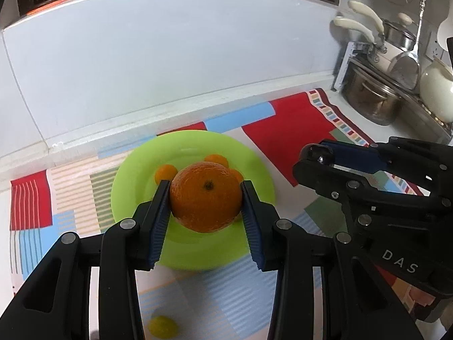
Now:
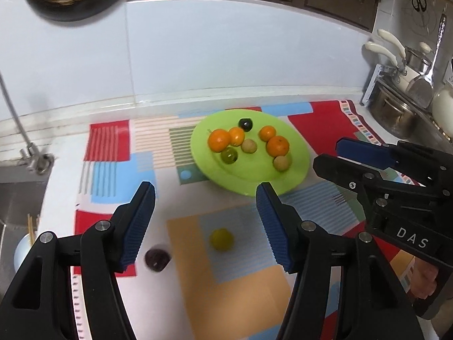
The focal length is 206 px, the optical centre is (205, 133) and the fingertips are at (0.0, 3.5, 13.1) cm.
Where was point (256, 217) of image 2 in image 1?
[203, 286]
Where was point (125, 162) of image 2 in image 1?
[48, 228]
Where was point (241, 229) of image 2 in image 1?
[185, 308]
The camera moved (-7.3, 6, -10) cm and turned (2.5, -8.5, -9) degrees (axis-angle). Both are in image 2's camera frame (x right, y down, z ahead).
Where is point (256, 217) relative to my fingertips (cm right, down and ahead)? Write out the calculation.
In image 1: (203, 286)
Lens distortion: too large to triangulate
Depth by eye ≈ 27.0 cm
Right of the camera ≈ 7.3 cm
Down from the camera ≈ 12.0 cm
Offset = (right, down, depth) − fingertips = (7.3, 12.0, 27.0) − (0.0, 3.5, 13.1) = (7.3, 8.5, 13.9) cm
Between the fingers? no
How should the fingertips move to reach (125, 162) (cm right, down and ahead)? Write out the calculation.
In image 1: (48, 228)
Lens distortion: too large to triangulate
Depth by eye ≈ 33.2 cm
Right of the camera ≈ -13.7 cm
Down from the camera ≈ 5.1 cm
Offset = (right, down, depth) − fingertips = (-13.7, 5.1, 33.2) − (0.0, 3.5, 13.1) = (-13.7, 1.6, 20.1) cm
Between the fingers? no
